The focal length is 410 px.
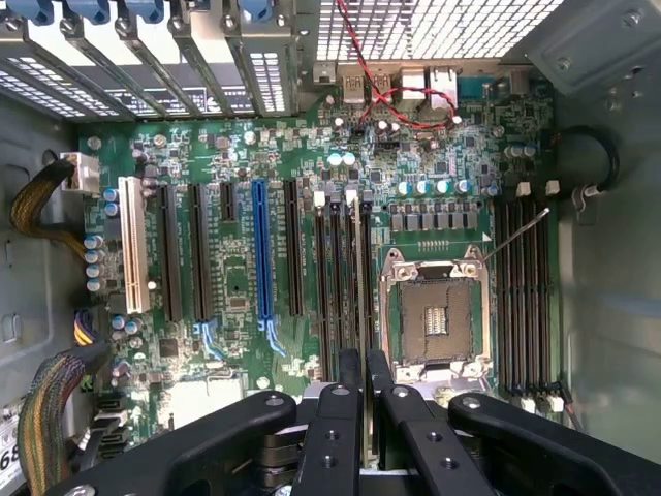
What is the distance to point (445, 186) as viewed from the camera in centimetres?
27.3

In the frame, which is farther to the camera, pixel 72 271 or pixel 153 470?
pixel 72 271

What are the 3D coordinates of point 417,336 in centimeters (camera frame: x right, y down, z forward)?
(6.1, 5.8, 28.1)

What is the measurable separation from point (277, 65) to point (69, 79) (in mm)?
100

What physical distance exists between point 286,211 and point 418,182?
0.090 meters

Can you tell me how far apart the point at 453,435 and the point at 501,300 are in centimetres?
21.7

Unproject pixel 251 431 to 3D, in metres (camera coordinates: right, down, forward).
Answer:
(-0.018, 0.041, 0.094)

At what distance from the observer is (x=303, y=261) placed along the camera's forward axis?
27.6 centimetres

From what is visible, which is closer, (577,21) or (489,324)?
(577,21)

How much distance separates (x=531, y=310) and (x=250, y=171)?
0.716ft

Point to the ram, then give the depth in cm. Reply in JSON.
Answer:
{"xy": [362, 300], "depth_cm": 27.5}

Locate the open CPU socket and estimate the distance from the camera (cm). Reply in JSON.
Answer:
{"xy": [434, 321], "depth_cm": 28.2}

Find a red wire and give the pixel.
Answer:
(381, 98)

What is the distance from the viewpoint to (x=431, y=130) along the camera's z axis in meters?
0.279

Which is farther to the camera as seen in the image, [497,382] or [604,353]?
[497,382]

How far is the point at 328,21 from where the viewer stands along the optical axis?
18.9 cm

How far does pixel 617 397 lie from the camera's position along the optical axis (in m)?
0.240

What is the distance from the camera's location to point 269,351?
0.277 meters

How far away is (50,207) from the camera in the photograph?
0.796 feet

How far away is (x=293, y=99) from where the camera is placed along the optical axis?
24.6 cm
